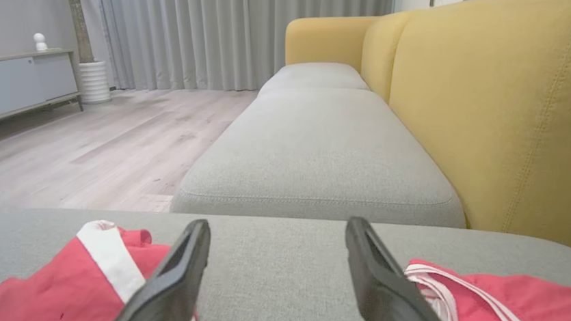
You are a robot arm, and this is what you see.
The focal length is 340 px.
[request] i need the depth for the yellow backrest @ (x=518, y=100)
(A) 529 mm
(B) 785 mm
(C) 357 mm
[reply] A
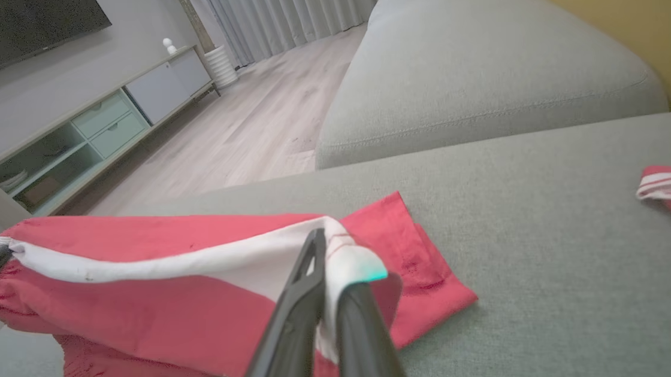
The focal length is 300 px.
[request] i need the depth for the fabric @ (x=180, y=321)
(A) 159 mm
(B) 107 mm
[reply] A
